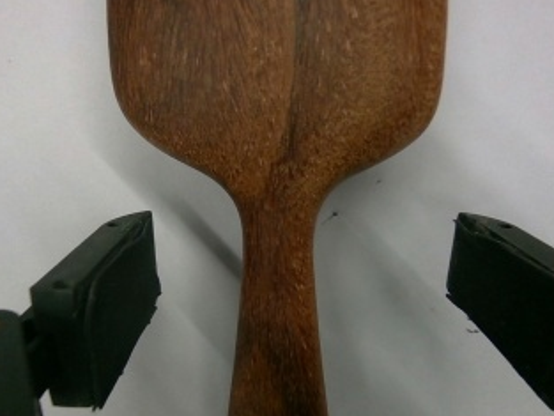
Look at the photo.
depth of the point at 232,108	3 inches.
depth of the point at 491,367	5 inches.
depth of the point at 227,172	3 inches.
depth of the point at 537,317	3 inches.
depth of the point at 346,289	5 inches.
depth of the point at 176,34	3 inches.
